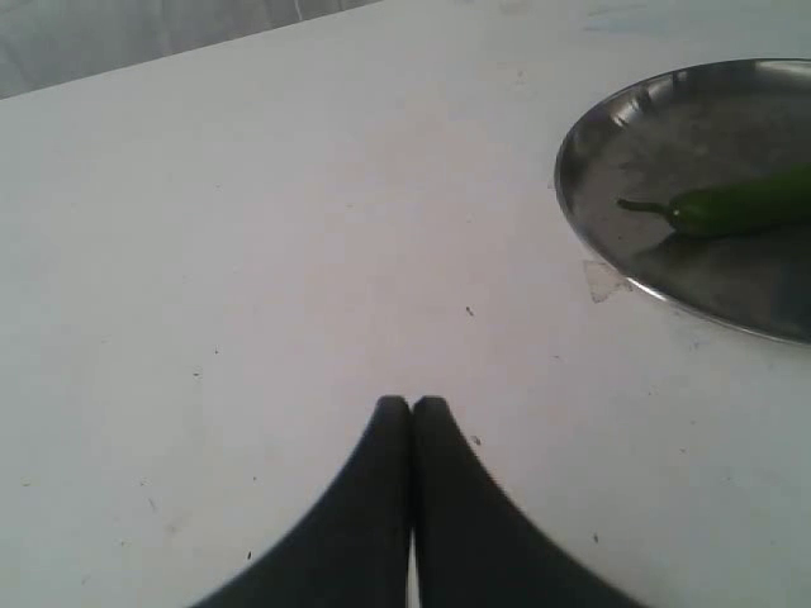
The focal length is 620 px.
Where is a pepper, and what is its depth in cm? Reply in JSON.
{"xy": [747, 202], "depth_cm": 30.6}
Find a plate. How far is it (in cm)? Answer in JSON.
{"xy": [710, 279], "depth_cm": 29.9}
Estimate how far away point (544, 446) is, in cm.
24.4
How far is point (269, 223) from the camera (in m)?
0.395
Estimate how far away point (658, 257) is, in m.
0.314
